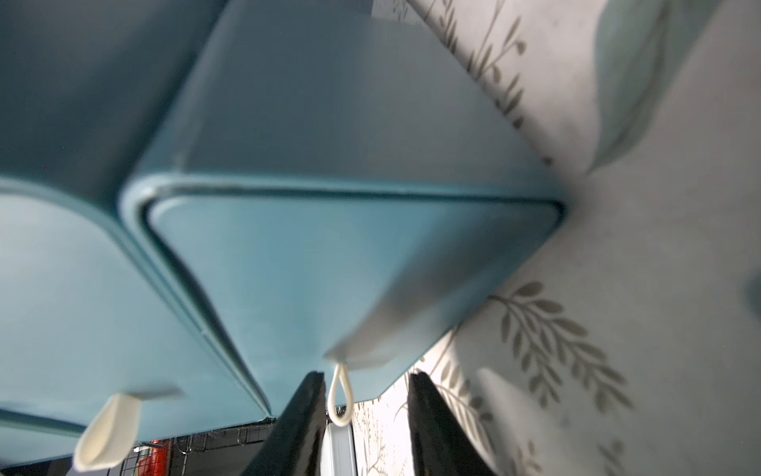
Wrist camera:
Operator: Which direction and how far sideways to align the fingertips with the small white tab handle at (107, 440) (centimetres)?
Robot: left: 8.2
Operator: What vertical jog, in the tool frame, puts the fingertips in line with the small white tab handle at (107, 440) (centimetres)?
Robot: down: 0.2
